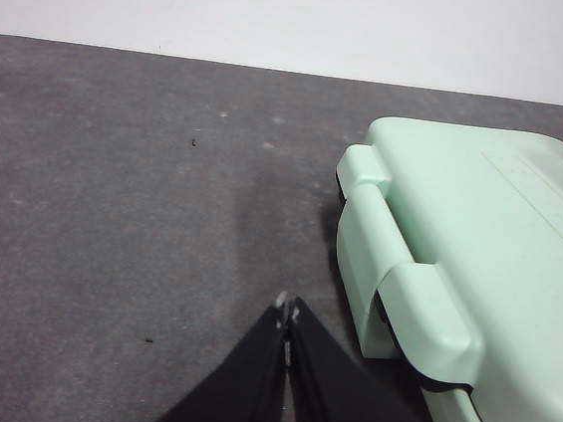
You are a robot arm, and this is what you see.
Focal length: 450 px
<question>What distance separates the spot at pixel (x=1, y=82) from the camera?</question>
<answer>499 millimetres</answer>
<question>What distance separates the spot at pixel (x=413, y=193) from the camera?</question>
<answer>260 millimetres</answer>
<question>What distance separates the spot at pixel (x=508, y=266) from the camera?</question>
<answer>207 millimetres</answer>
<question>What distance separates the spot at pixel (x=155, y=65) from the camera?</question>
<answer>626 millimetres</answer>
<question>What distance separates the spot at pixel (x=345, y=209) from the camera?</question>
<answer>287 millimetres</answer>
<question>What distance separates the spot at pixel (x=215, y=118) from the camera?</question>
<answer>505 millimetres</answer>
